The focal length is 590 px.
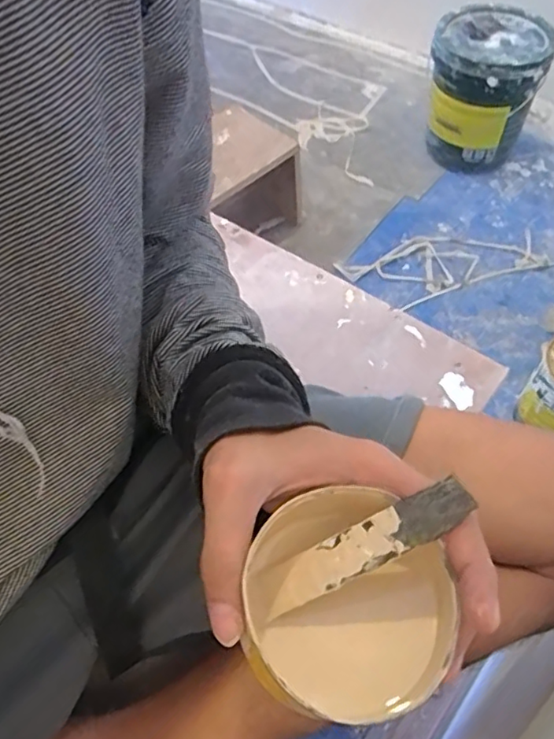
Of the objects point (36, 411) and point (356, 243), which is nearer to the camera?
point (36, 411)

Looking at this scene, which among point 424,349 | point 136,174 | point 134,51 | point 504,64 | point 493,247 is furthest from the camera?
point 493,247

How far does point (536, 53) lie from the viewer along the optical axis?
136.6 centimetres

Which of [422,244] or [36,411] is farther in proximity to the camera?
[422,244]

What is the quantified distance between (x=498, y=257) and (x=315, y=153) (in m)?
0.602

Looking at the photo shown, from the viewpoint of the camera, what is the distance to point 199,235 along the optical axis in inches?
15.36

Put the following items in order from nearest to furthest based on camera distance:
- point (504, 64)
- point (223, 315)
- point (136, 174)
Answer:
point (136, 174), point (223, 315), point (504, 64)

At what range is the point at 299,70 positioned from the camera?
1.936 meters

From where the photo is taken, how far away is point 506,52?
53.32 inches

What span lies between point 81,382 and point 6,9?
16.3 cm

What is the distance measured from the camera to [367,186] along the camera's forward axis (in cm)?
161.0

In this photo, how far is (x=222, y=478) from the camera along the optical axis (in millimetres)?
236

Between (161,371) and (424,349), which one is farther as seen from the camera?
(424,349)

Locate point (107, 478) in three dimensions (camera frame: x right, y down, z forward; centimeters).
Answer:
(-9.7, 6.3, 34.0)

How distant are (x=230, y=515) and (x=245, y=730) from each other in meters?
0.240

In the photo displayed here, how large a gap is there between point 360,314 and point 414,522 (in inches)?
16.92

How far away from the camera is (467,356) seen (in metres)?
0.604

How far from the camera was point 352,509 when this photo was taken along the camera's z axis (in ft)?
0.865

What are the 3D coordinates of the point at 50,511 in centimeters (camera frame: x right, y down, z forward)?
(-12.3, 7.7, 32.3)

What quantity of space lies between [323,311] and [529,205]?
114.4cm

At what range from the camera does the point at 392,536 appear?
231 mm

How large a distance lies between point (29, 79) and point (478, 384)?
1.557 ft

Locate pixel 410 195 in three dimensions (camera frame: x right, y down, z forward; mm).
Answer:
(358, -464, 1596)
